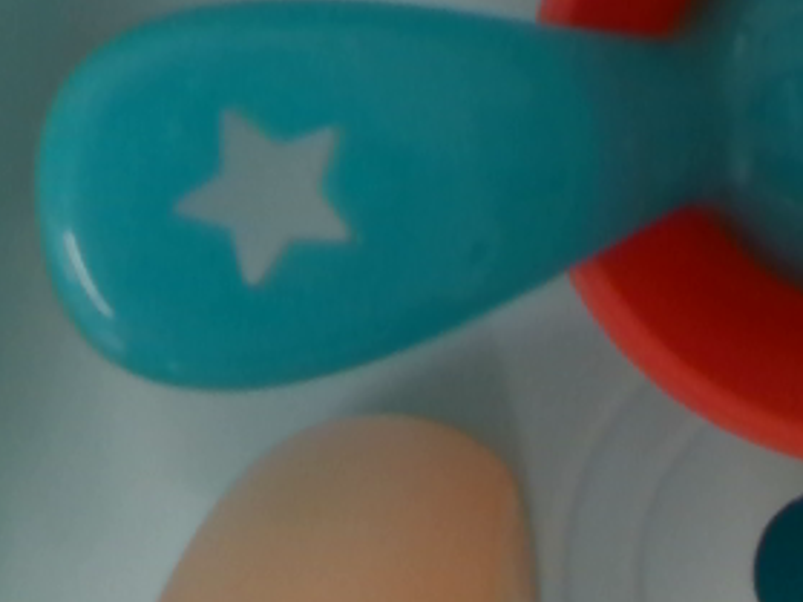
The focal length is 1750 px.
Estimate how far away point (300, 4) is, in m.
0.127
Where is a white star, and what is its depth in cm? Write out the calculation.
Position in the image: (266, 197)
Edges: (252, 284), (277, 140)
Size in the image = √((277 − 252)² + (284 − 140)²) = 146 px
Physical size ≈ 1.0 cm
Distance = focal length × physical size ÷ size in the image = 1750 × 1.0 ÷ 146 = 12.0 cm
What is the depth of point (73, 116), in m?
0.123
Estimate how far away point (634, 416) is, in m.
0.183
